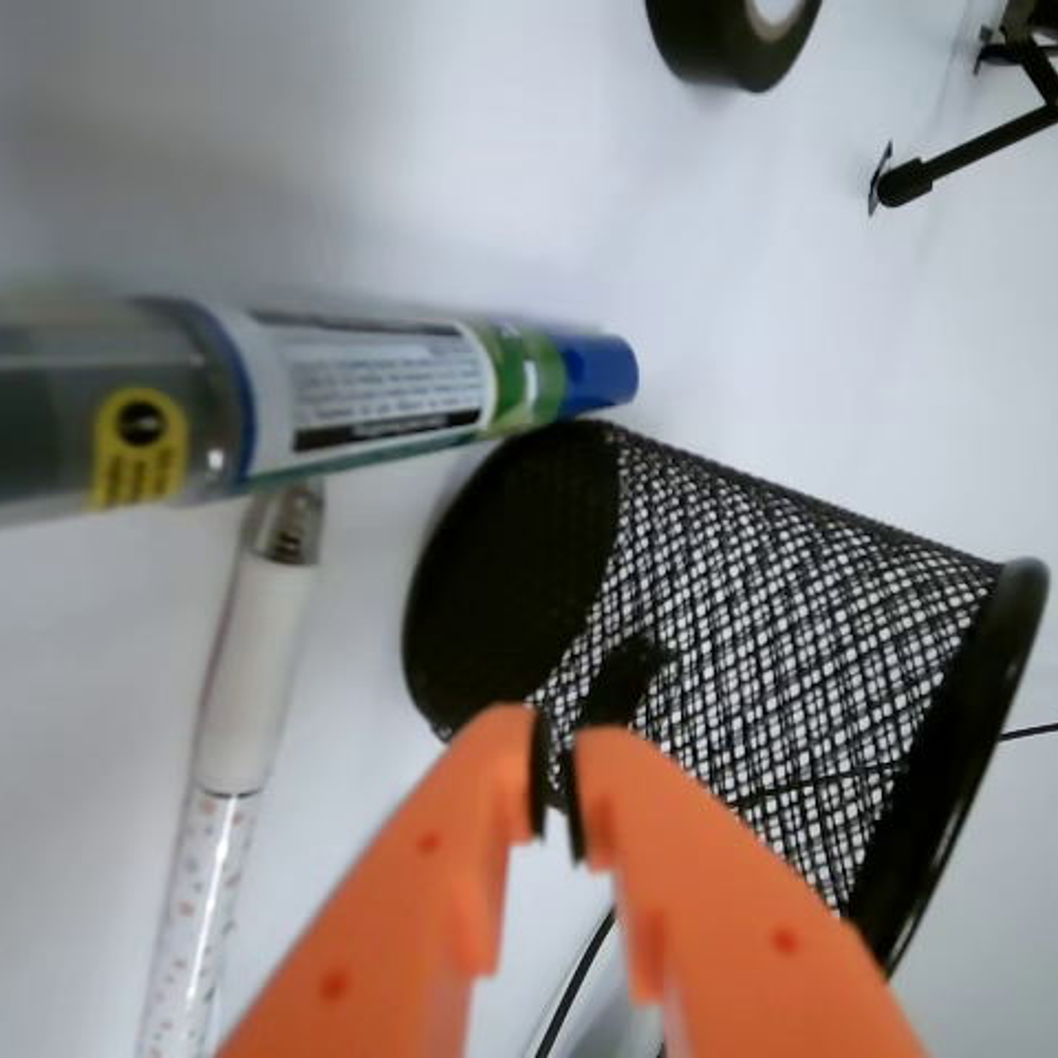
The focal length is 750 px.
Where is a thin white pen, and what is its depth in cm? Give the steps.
Pixel: (243, 730)
Endpoints: (190, 760), (267, 777)
Apparent size = √((267 − 190)² + (777 − 760)²) = 79 px
Real size ≈ 1.2 cm
Depth = focal length × real size / apparent size = 750 × 1.2 / 79 = 11.4 cm
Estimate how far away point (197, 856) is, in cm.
11.7
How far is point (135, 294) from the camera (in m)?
0.084
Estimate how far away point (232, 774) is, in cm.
11.4
